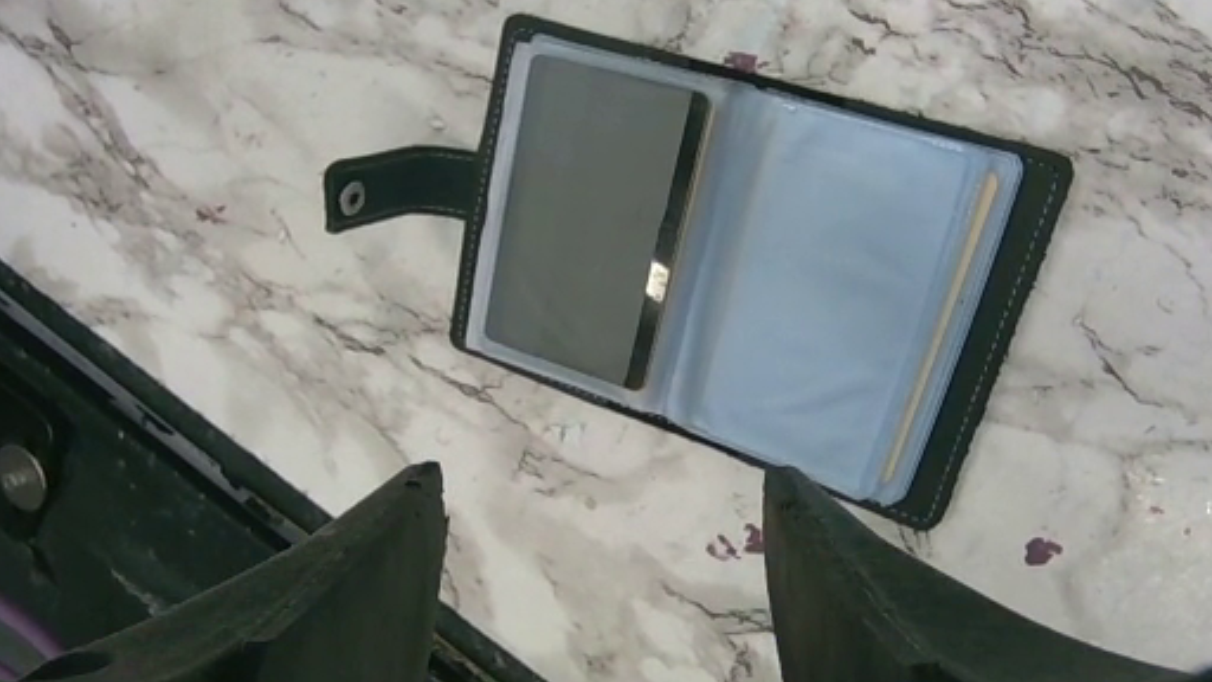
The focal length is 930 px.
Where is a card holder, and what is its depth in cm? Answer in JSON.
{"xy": [768, 268], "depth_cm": 24.6}
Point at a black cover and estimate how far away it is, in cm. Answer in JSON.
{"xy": [389, 178], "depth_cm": 26.6}
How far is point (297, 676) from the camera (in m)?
0.086
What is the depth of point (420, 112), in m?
0.287
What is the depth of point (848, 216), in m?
0.233
